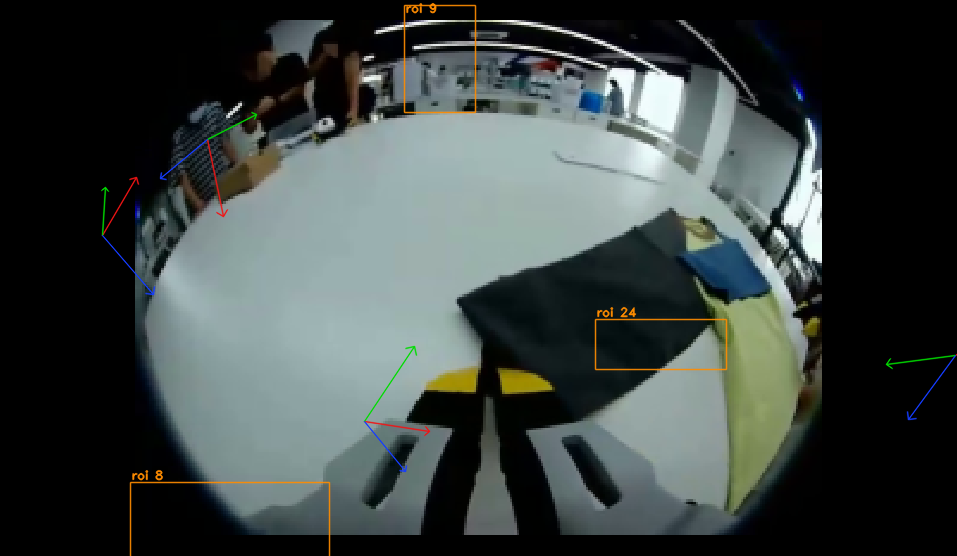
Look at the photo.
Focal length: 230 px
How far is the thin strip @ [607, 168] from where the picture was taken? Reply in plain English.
The camera depth at the thin strip @ [607, 168] is 38.5 centimetres.
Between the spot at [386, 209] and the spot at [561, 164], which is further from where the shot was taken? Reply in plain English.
Of the spot at [561, 164] and the spot at [386, 209], the more distant from the viewpoint is the spot at [561, 164].
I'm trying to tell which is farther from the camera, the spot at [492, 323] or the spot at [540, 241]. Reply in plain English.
Between the spot at [492, 323] and the spot at [540, 241], the object deeper in the scene is the spot at [540, 241].
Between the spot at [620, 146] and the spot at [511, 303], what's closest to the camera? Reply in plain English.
Comparing the spot at [620, 146] with the spot at [511, 303], the nearer to the camera is the spot at [511, 303].
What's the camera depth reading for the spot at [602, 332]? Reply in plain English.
The camera is separated from the spot at [602, 332] by 13.9 centimetres.
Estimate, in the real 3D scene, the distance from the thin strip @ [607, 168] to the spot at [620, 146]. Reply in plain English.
The 3D distance between the thin strip @ [607, 168] and the spot at [620, 146] comes to 37.6 centimetres.
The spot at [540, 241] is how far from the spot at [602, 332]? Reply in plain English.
In the real scene, the spot at [602, 332] and the spot at [540, 241] are separated by 10.5 centimetres, point to point.
